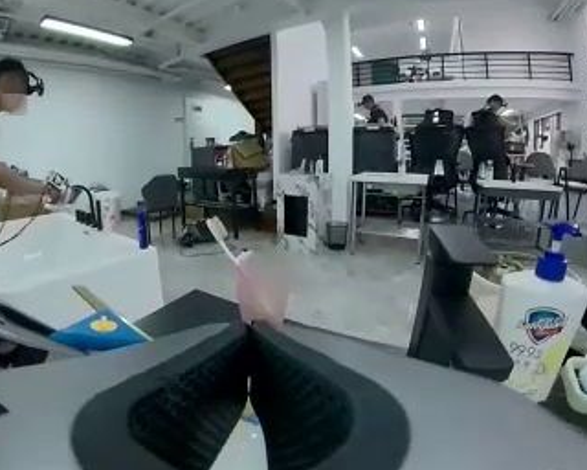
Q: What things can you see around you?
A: I can see a toothbrush in a cup, a pump bottle, a white tub or basin, desks, chairs, a staircase and a few people.
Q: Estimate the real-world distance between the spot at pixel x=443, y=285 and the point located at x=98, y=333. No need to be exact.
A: roughly 0.4 m
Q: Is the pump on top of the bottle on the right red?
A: No, the pump on top of that bottle is blue.
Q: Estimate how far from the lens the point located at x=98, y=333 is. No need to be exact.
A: roughly 0.2 m
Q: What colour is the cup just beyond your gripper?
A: The cup is a translucent pink.
